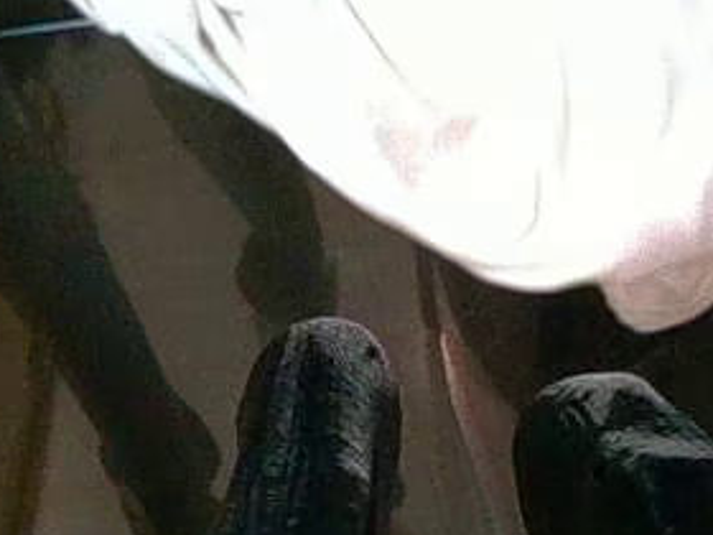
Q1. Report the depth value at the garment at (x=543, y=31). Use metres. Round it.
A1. Approximately 0.30 m.

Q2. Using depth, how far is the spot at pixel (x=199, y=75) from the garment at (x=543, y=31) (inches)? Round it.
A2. They're about 4 in apart.

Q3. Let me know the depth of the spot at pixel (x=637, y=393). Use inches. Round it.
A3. The spot at pixel (x=637, y=393) sits about 4 in away.

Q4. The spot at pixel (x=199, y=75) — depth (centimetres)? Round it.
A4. Roughly 31 cm from the viewpoint.

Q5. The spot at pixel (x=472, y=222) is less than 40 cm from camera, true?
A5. Yes.

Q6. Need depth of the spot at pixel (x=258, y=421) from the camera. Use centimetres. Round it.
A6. Depth: 8 cm.

